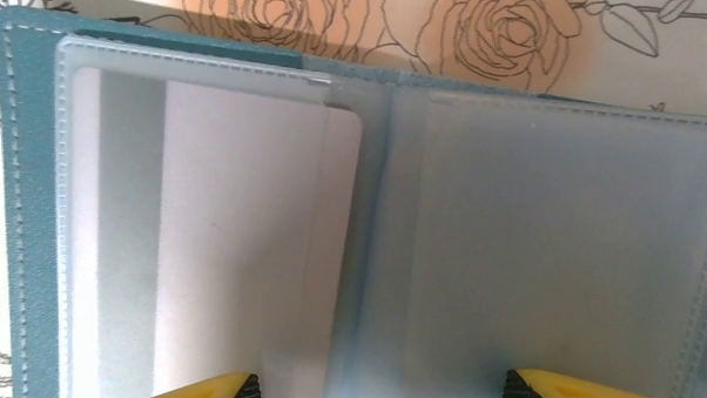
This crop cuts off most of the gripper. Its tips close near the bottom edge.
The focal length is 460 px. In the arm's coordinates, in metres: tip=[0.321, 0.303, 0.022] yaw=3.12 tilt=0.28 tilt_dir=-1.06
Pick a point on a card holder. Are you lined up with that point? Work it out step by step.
Card holder: at (35, 230)
Where the gripper would land: (385, 391)
Gap right in the picture ≈ -0.071 m
Gap up in the picture ≈ 0.033 m
Picture right, in the arm's axes = (cos(yaw), sin(yaw)) = (cos(3.12), sin(3.12)) = (-1.000, 0.022)
Picture up, in the arm's axes = (-sin(yaw), cos(yaw)) = (-0.022, -1.000)
Move = gap right × picture right + gap up × picture up = -0.071 × (-1.000, 0.022) + 0.033 × (-0.022, -1.000) = (0.070, -0.035) m
Target = tip + move = (0.321, 0.303) + (0.070, -0.035) = (0.391, 0.268) m
Length of the move = √(0.070² + (-0.035)²) = 0.078 m
Lined up (within 0.02 m)? 0.078 ≥ 0.02, so no
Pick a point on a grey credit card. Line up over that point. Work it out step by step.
Grey credit card: at (224, 254)
Where the gripper would land: (385, 391)
Gap right in the picture ≈ -0.030 m
Gap up in the picture ≈ 0.030 m
Picture right, in the arm's axes = (cos(yaw), sin(yaw)) = (cos(3.12), sin(3.12)) = (-1.000, 0.022)
Picture up, in the arm's axes = (-sin(yaw), cos(yaw)) = (-0.022, -1.000)
Move = gap right × picture right + gap up × picture up = -0.030 × (-1.000, 0.022) + 0.030 × (-0.022, -1.000) = (0.029, -0.031) m
Target = tip + move = (0.321, 0.303) + (0.029, -0.031) = (0.350, 0.272) m
Length of the move = √(0.029² + (-0.031)²) = 0.042 m
Lined up before moving (within 0.02 m)? 0.042 ≥ 0.02, so no
